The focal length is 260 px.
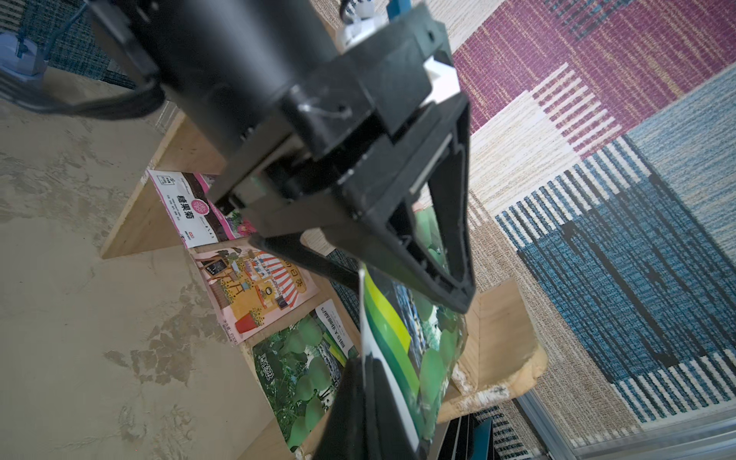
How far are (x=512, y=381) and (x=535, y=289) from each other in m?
0.354

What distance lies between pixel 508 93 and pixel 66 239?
0.757 m

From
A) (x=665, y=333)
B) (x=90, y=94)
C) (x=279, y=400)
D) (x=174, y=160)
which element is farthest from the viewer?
(x=90, y=94)

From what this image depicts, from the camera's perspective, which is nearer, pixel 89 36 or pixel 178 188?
pixel 178 188

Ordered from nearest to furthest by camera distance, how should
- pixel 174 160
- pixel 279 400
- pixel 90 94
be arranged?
pixel 279 400 < pixel 174 160 < pixel 90 94

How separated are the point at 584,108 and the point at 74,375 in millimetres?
816

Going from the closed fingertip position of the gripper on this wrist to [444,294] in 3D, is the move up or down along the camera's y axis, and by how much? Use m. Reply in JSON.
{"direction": "up", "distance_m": 0.023}

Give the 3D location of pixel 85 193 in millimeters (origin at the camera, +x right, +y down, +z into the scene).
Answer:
(-492, -56, 456)

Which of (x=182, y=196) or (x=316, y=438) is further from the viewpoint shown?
(x=182, y=196)

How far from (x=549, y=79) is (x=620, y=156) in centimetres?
15.8

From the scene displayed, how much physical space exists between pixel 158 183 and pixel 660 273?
738mm

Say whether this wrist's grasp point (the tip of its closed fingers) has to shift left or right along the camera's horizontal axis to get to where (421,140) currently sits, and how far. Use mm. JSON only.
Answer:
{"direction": "right", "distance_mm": 18}

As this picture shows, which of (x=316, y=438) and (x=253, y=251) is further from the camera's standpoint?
(x=253, y=251)

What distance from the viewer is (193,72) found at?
0.257ft

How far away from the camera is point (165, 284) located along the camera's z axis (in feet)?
1.564

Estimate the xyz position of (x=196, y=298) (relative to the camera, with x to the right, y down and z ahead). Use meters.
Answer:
(-0.327, 0.128, 0.506)

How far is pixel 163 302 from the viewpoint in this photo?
458mm

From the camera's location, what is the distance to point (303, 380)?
0.335 metres

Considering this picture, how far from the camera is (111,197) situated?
0.485 meters

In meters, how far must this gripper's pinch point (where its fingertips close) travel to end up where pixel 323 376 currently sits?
0.308

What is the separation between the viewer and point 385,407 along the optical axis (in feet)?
0.228

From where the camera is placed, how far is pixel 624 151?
0.397m

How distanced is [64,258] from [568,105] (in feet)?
2.680

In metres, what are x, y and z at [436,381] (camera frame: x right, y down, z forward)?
(0.039, 0.076, 0.138)

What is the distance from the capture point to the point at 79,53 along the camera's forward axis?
1.929 feet

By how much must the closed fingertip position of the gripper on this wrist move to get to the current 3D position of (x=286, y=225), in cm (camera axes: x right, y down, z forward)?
(-3.1, -5.2, 0.5)

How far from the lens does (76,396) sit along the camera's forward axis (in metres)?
0.329
